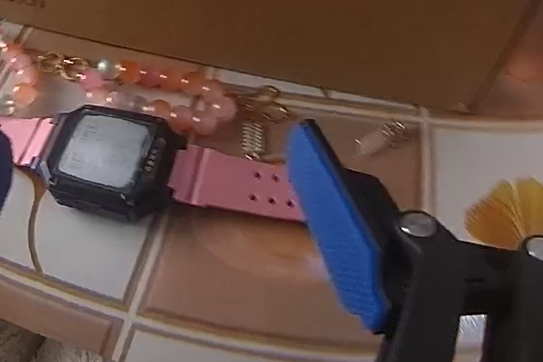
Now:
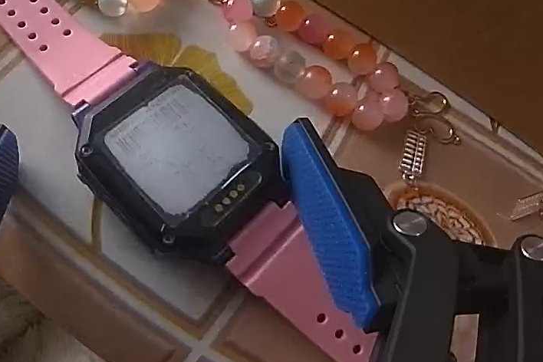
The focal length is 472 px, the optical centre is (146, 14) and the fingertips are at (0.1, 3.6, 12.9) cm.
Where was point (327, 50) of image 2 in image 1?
[165, 86]
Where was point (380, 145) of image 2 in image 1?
[222, 141]
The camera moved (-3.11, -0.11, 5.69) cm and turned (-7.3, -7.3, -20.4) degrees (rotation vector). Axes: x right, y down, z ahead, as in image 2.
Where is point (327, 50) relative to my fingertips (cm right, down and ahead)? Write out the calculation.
In image 1: (165, 86)
Lens distortion: too large to triangulate
Depth by eye ≈ 13.7 cm
Right of the camera ≈ 5.6 cm
Down from the camera ≈ 1.1 cm
Offset = (right, down, depth) − fingertips = (5.6, 1.1, 13.7) − (0.1, 3.6, 12.9) = (5.5, -2.5, 0.8) cm
Is that point where the fingertips would close? no
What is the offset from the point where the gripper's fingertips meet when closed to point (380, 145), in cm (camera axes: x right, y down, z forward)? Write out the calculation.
In image 1: (222, 141)
Lens distortion: too large to triangulate
Depth by eye ≈ 11.7 cm
Right of the camera ≈ 6.5 cm
Down from the camera ≈ 3.7 cm
Offset = (right, down, depth) − fingertips = (6.5, 3.7, 11.7) − (0.1, 3.6, 12.9) = (6.4, 0.1, -1.2) cm
Is that point where the fingertips would close? no
